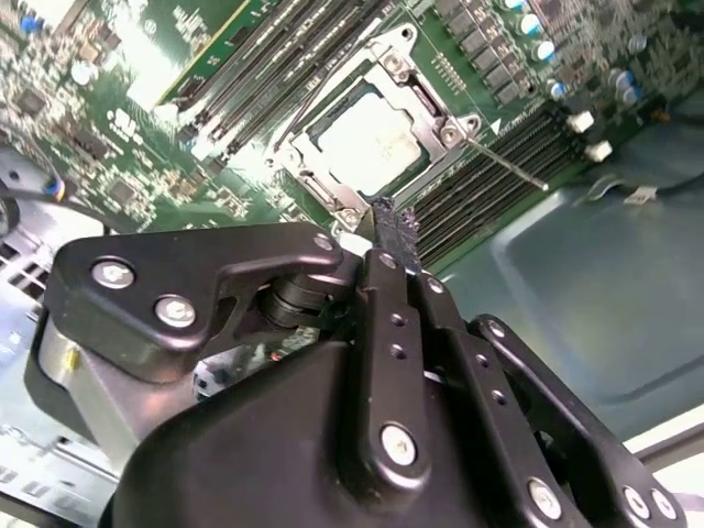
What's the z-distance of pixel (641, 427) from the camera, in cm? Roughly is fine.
That's 13 centimetres.
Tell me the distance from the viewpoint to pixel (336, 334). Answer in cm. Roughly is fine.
Depth: 10 centimetres.
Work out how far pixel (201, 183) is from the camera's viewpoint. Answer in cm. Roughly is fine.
Somewhere near 24 centimetres.
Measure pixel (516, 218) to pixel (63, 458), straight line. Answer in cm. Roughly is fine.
I get 28 centimetres.
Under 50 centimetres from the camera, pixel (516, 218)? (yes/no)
Yes.
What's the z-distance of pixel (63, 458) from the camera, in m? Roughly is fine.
Close to 0.23 metres.
